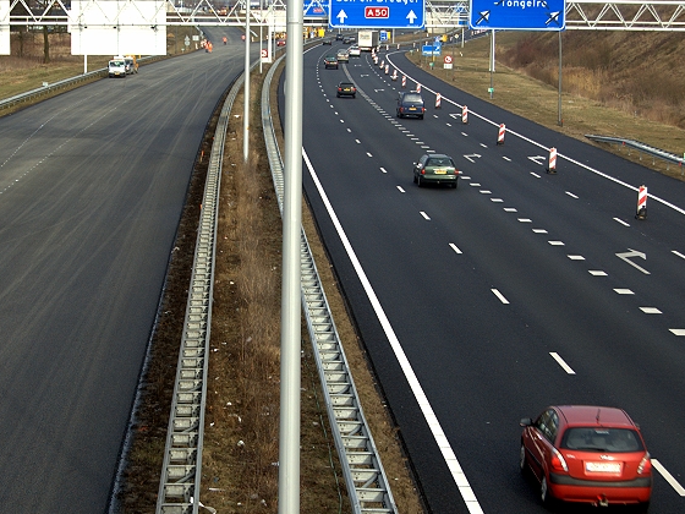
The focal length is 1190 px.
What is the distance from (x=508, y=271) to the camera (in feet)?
103

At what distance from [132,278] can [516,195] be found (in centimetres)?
2045

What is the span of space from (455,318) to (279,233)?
10272 millimetres

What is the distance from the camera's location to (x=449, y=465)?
17507 mm

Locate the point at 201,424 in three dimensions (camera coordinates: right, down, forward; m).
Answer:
(-2.03, 2.40, 16.99)

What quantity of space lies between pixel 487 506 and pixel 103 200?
25477 millimetres

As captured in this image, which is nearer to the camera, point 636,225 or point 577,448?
point 577,448

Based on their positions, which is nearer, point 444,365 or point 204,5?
point 444,365

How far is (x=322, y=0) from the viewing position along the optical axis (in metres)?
51.9

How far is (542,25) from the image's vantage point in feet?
131

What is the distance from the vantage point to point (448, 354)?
76.8ft

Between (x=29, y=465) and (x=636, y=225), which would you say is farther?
(x=636, y=225)

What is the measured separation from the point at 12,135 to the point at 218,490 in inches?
1689

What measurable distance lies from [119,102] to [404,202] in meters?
35.6

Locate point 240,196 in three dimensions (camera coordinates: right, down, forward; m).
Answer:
(-3.44, -2.04, 40.13)

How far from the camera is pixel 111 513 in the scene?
14936 mm

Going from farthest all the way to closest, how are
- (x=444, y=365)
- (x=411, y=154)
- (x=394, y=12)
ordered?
(x=411, y=154) > (x=394, y=12) > (x=444, y=365)

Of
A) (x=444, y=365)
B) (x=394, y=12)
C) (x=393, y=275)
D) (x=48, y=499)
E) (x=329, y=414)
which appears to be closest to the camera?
(x=48, y=499)

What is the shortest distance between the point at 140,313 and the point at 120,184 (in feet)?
61.2

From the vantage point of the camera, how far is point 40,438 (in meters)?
17.4

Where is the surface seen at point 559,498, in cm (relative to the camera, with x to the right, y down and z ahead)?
(284, 318, 1588)

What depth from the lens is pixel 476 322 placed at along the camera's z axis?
25.9m

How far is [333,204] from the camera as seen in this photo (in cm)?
4140
